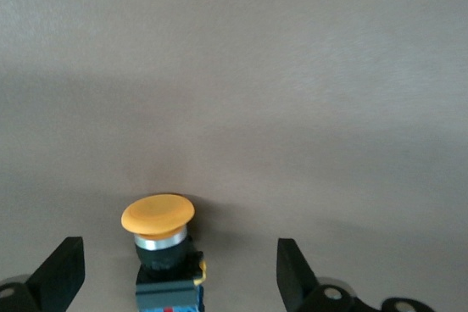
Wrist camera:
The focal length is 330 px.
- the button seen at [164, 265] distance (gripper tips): 0.4in
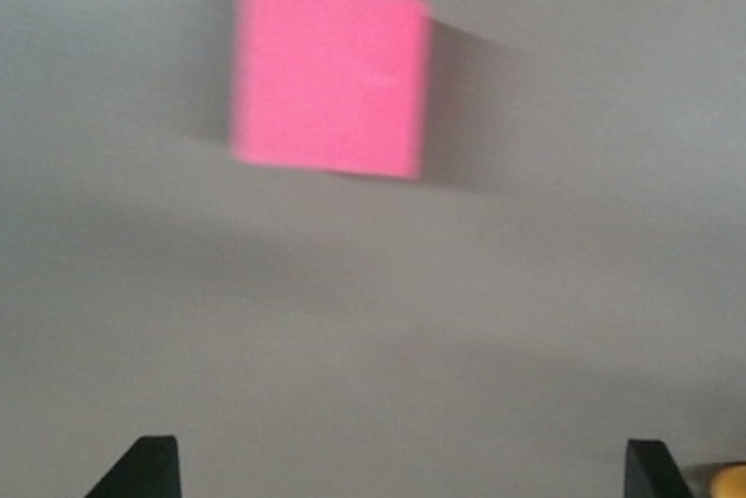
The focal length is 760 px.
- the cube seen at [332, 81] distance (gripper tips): 5.2in
